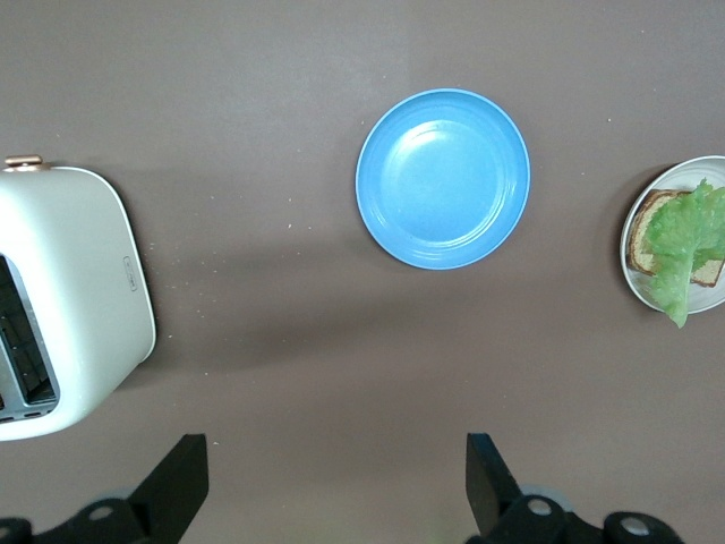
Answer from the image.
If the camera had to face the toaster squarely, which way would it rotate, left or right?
left
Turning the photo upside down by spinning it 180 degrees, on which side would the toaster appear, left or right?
right
